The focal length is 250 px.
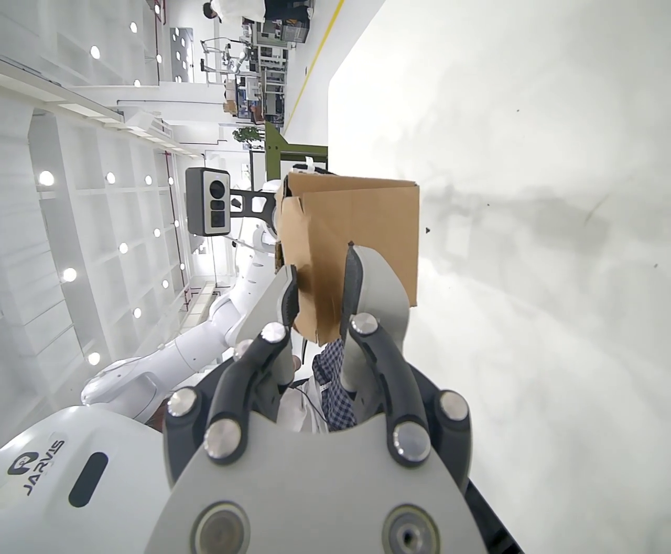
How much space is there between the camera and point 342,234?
14.0cm

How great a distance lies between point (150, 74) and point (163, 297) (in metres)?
4.713

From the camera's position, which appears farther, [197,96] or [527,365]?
[197,96]

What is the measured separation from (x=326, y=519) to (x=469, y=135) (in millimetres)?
293

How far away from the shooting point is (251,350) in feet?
0.269

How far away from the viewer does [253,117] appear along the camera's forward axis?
4199mm

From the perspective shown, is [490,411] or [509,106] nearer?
[509,106]

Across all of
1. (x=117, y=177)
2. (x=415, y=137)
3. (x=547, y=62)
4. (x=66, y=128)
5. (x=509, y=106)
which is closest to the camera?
(x=547, y=62)

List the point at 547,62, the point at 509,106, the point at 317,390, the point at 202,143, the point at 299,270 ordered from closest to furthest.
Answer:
the point at 299,270 → the point at 547,62 → the point at 509,106 → the point at 317,390 → the point at 202,143

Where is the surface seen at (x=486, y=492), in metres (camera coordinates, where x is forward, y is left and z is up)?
(0.237, -0.165, -0.247)

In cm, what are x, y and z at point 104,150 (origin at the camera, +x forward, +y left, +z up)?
(403.7, 395.4, 189.4)

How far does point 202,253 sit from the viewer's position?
6113 millimetres

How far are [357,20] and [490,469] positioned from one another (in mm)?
2248

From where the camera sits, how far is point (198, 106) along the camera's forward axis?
3935 millimetres

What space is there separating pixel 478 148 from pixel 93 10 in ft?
20.581

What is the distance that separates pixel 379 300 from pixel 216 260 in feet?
22.002

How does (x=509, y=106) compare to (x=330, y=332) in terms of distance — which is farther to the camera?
(x=509, y=106)

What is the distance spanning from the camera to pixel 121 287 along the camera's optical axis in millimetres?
4350

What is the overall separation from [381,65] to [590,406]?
18.72 inches

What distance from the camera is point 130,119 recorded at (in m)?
3.786

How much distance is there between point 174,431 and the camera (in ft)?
0.199

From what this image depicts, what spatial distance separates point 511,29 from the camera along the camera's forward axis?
0.181 meters

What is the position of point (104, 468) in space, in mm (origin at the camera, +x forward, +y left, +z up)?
(279, 293, -269)
